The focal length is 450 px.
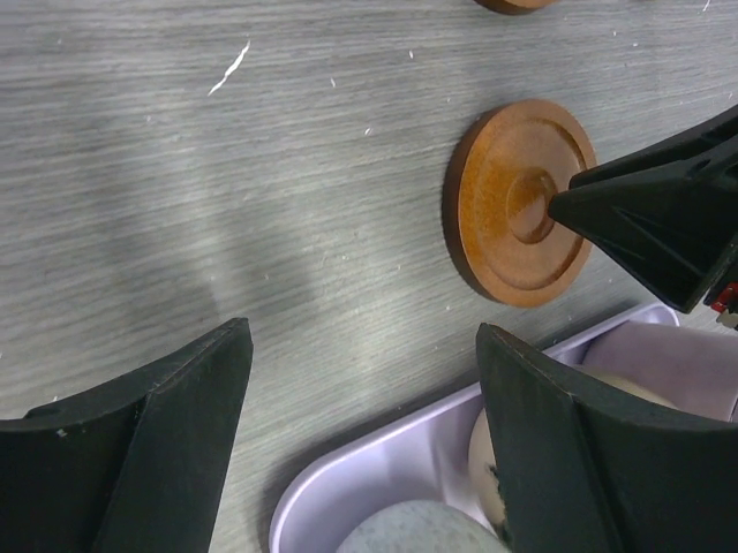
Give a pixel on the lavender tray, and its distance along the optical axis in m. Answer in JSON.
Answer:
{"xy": [381, 455], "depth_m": 0.219}

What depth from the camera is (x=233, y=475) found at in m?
0.19

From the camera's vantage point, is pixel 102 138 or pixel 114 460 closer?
pixel 114 460

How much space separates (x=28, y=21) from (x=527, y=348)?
0.18 m

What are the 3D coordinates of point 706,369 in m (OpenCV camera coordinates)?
(0.174, 0.047, 0.231)

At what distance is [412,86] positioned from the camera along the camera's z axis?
20.6 centimetres

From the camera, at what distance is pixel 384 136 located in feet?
0.67

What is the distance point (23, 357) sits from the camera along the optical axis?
14.7 cm

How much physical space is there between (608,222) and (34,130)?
0.23 meters

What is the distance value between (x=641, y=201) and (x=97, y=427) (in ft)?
0.67

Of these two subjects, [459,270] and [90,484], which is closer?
[90,484]

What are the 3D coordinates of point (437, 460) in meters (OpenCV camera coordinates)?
(0.036, 0.096, 0.237)

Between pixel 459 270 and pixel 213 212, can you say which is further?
pixel 459 270

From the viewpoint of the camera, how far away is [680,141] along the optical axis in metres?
0.19

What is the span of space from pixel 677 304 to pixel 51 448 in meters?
0.22

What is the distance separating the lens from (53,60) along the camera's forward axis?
0.14m

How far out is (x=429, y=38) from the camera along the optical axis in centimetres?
20.8

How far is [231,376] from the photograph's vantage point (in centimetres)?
12.6
